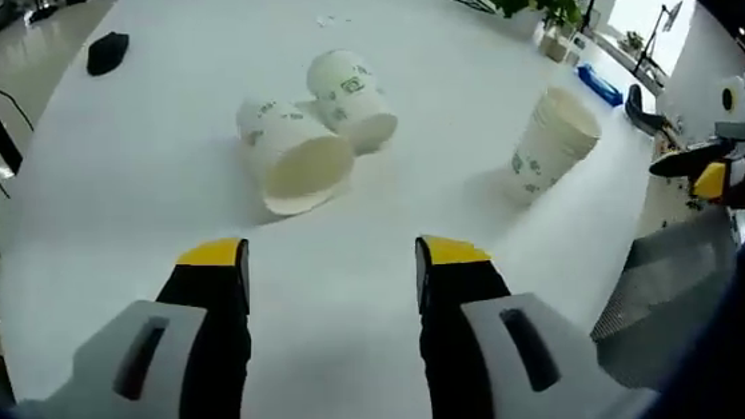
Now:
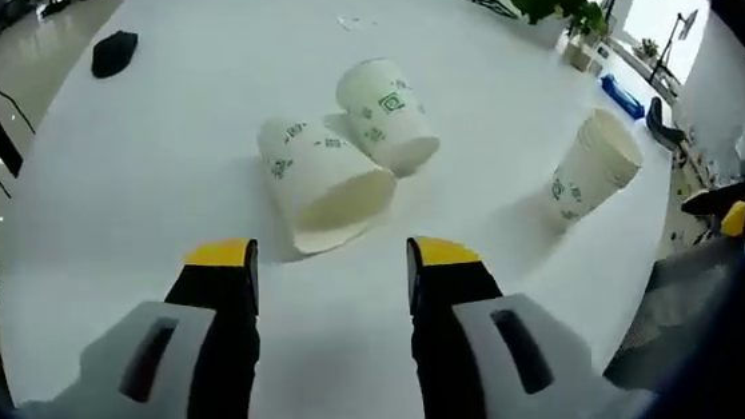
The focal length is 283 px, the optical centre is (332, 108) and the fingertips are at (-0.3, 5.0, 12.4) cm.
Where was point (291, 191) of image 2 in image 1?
[263, 159]
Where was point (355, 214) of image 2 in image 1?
[321, 182]
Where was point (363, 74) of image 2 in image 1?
[329, 62]
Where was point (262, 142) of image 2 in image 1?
[239, 120]
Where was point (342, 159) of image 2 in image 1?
[303, 127]
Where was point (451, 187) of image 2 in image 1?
[414, 163]
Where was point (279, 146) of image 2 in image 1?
[253, 120]
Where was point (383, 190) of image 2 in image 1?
[344, 157]
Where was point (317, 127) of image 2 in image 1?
[285, 106]
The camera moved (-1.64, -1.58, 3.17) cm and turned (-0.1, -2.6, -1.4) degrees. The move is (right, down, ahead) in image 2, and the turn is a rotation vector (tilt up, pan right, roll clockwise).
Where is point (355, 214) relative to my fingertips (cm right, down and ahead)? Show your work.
Same point in image 1: (321, 182)
Lens distortion: too large to triangulate
Depth ≈ 17.3 cm
Right of the camera ≈ 1.5 cm
Down from the camera ≈ 6.8 cm
Offset = (right, down, depth) - fingertips = (1.5, 6.8, 17.3) - (-0.3, 5.0, 12.4) = (1.8, 1.8, 4.9) cm
Between the fingers? no
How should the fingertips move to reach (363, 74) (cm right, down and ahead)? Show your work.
Same point in image 1: (329, 62)
Lens distortion: small
Without the rotation = (329, 62) rotated by (0.1, 2.6, 1.4) degrees = (343, 62)
Parallax in x = 343 - 363 = -20 px
Pixels from centre = 343 - 332 = 11 px
Depth = (focal length · move right - pixels from centre · move ahead) / parallax = (283 · (-1.64) - 11 · 3.17) / (-20) = (-464.12 - 34.87) / (-20) = -498.99 / (-20) = 24.9 cm
Right of the camera = (x - centre x) · depth / focal length = (363 - 332) · 24.9 / 283 = 2.7 cm
Down from the camera = (y - centre y) · depth / focal length = (74 - 108) · 24.9 / 283 = -3.0 cm
Offset = (right, down, depth) - fingertips = (2.7, -3.0, 24.9) - (-0.3, 5.0, 12.4) = (3.0, -8.0, 12.5) cm
Between the fingers? no
